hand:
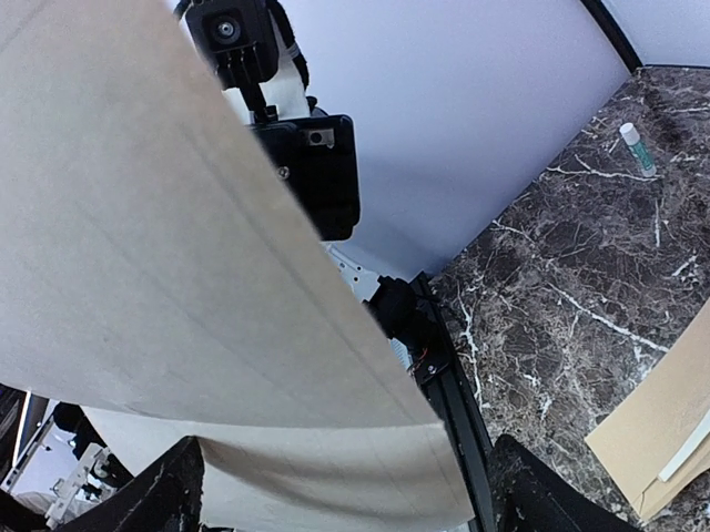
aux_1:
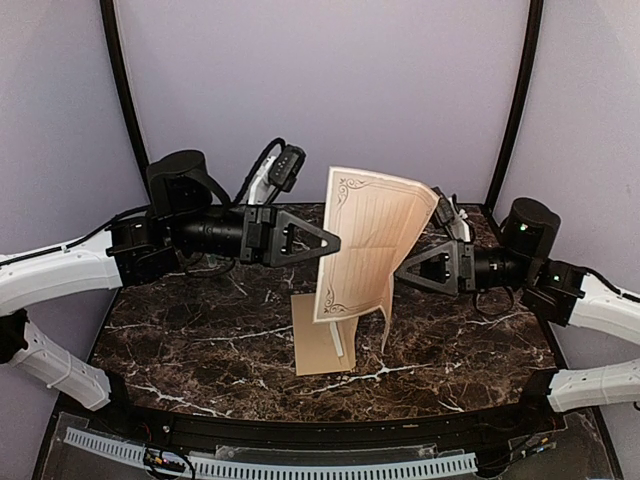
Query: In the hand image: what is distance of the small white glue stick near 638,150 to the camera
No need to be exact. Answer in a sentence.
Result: Measured from the camera, the small white glue stick near 638,150 is 412 millimeters away.
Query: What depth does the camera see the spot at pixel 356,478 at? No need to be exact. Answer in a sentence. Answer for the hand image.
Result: From the lens, the spot at pixel 356,478 is about 92 millimeters away.
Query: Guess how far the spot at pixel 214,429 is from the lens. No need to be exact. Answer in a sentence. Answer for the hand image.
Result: The camera's distance to the spot at pixel 214,429 comes out to 88 millimeters.
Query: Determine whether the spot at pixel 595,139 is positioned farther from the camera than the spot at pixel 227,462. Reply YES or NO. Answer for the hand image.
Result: YES.
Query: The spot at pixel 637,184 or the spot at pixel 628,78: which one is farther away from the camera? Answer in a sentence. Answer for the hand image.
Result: When the spot at pixel 637,184 and the spot at pixel 628,78 are compared by camera distance, the farther is the spot at pixel 628,78.
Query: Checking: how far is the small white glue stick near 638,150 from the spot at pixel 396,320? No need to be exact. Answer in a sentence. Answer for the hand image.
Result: The small white glue stick near 638,150 and the spot at pixel 396,320 sit about 453 millimeters from each other.
